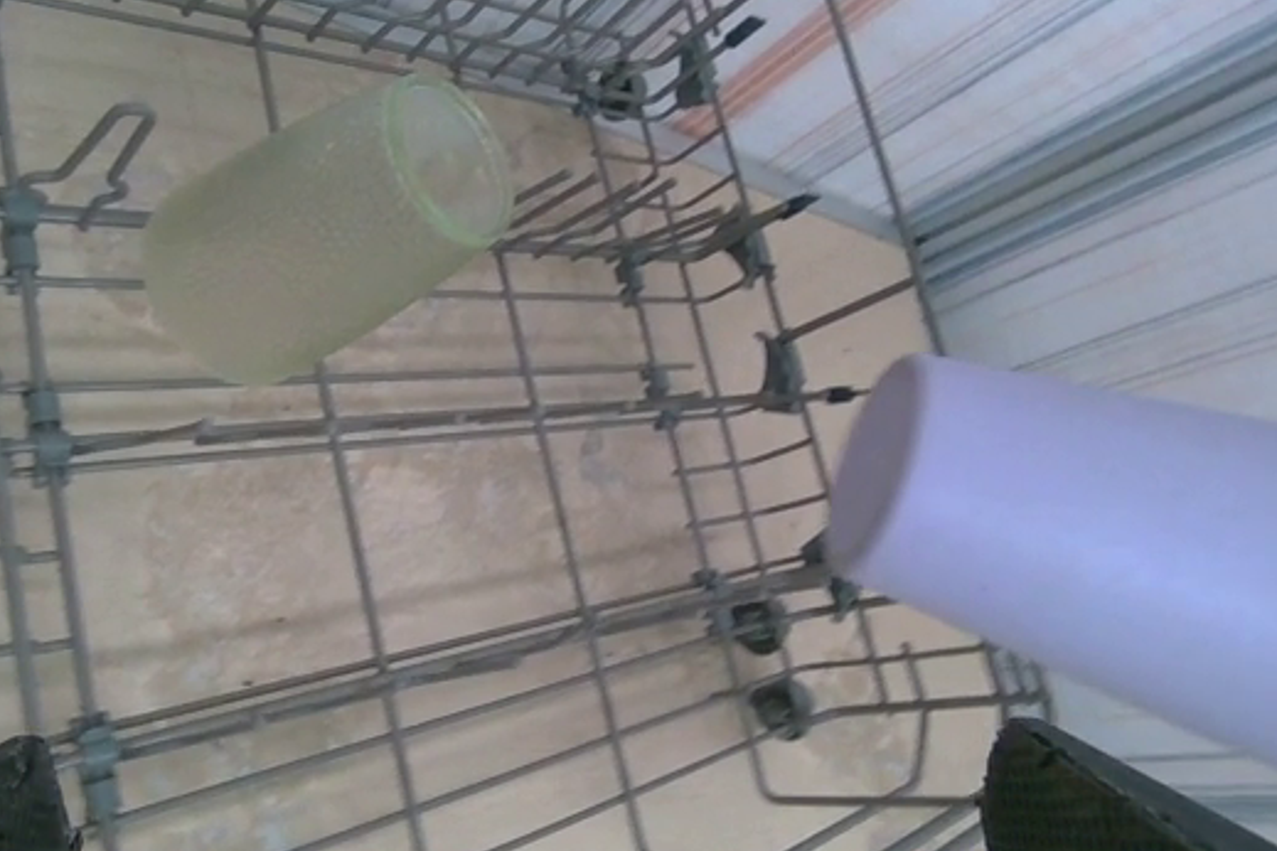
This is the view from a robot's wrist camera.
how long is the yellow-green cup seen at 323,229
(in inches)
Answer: 5.2in
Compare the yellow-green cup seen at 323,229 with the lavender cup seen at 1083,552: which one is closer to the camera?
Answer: The lavender cup
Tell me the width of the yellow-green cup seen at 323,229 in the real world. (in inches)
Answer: 2.7in
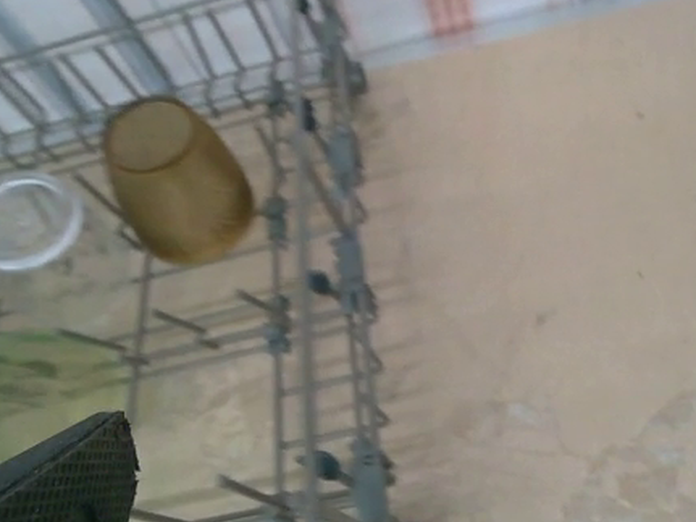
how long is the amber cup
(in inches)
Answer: 3.8in
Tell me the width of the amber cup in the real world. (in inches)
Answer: 2.6in
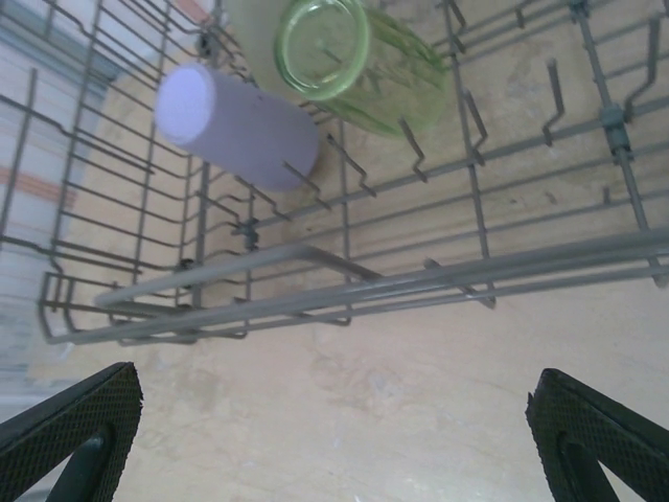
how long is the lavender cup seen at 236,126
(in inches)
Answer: 5.6in
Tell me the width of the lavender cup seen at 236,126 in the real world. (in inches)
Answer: 2.7in
